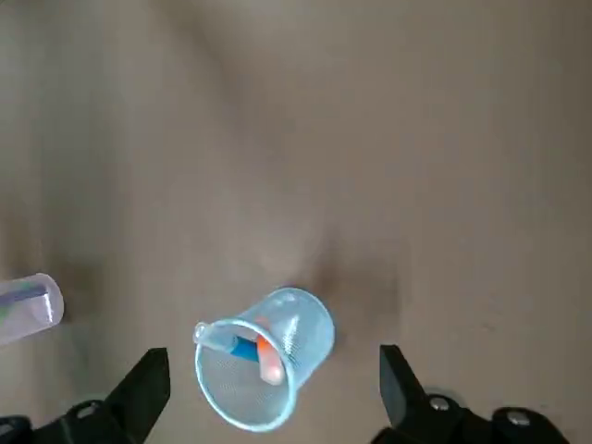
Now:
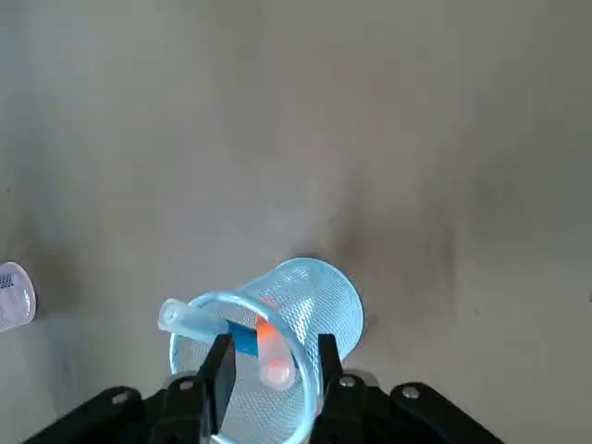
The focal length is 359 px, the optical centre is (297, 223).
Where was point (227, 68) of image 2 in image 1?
[237, 139]
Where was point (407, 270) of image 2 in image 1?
[367, 300]
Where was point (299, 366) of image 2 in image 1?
[286, 369]
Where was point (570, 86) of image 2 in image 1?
[475, 183]
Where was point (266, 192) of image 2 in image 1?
[265, 235]
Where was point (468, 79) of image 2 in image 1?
[411, 170]
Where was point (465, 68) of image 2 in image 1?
[409, 162]
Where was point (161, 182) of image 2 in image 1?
[180, 219]
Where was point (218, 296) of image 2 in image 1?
[231, 321]
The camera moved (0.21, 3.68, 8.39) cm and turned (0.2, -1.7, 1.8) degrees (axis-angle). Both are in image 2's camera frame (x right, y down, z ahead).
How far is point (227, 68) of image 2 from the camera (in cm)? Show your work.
Match in image 1: (237, 139)
Lens distortion: small
Corrected for the turn = (237, 139) rotated by (-0.2, 1.7, -1.8) degrees = (245, 142)
Parallax in y = 142 - 68 = 74 px
Pixels from centre = 142 - 223 = -81 px
Depth = (focal length * move down - pixels from centre * move ahead) / parallax = (359 * 3.68 - (-81) * 8.39) / 74 = (1321.12 - (-679.59)) / 74 = 2000.71 / 74 = 27.0 cm
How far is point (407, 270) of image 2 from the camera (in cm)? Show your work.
Match in image 1: (367, 300)
Lens distortion: small
Corrected for the turn = (367, 300) rotated by (-0.2, 1.7, -1.8) degrees = (381, 299)
Parallax in y = 299 - 270 = 29 px
Pixels from centre = 299 - 223 = 76 px
Depth = (focal length * move down - pixels from centre * move ahead) / parallax = (359 * 3.68 - 76 * 8.39) / 29 = (1321.12 - 637.64) / 29 = 683.48 / 29 = 23.6 cm
